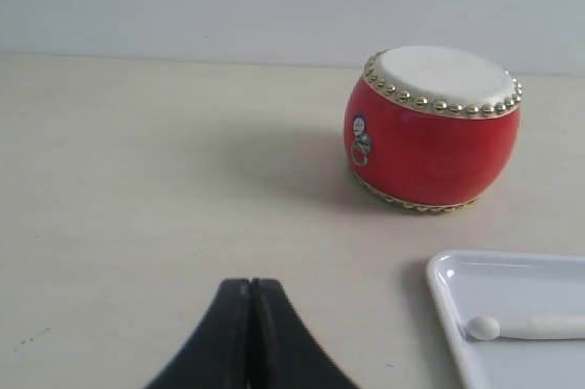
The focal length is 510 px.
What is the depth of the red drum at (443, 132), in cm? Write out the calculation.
True size ≈ 13.4 cm
Edges: (348, 101), (509, 154)
Size in pixels = √((509 - 348)² + (154 - 101)²) = 169 px
Distance = focal length × true size / size in pixels = 510 × 13.4 / 169 = 40.4 cm
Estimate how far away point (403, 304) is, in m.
0.354
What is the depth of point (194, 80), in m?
0.635
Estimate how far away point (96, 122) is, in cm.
53.8
